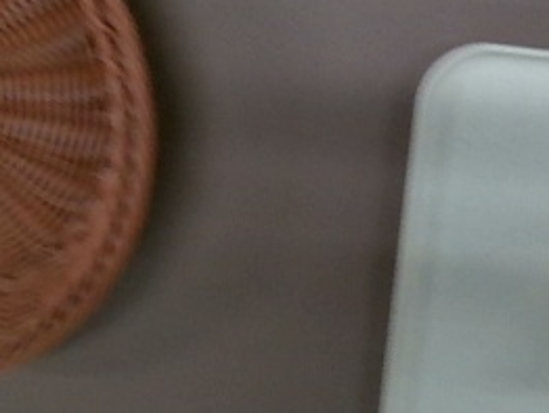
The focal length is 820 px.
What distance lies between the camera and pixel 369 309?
1.475 ft

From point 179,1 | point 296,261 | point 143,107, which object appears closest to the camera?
point 143,107

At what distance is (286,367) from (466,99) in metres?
0.18

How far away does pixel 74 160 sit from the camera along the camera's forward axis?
444mm

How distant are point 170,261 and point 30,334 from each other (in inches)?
3.19

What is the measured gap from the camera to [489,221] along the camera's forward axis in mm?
420

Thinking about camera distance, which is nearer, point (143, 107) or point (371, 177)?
point (143, 107)

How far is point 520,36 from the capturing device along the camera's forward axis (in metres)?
0.39

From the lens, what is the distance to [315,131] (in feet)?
1.40

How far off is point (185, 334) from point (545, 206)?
0.21m

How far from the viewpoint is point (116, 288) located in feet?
1.57

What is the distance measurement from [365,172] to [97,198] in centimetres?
14.2

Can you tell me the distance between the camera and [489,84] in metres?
0.40

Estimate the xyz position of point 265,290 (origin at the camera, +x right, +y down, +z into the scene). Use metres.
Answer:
(-0.004, 0.046, 0.459)

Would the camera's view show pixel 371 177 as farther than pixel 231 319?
No

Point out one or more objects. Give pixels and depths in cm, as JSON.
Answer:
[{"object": "basket", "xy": [9, 267], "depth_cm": 46.9}, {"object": "tray", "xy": [533, 288], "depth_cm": 42.5}]

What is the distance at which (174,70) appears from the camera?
43.2 centimetres

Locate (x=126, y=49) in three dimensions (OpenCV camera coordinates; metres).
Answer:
(-0.065, -0.071, 0.372)
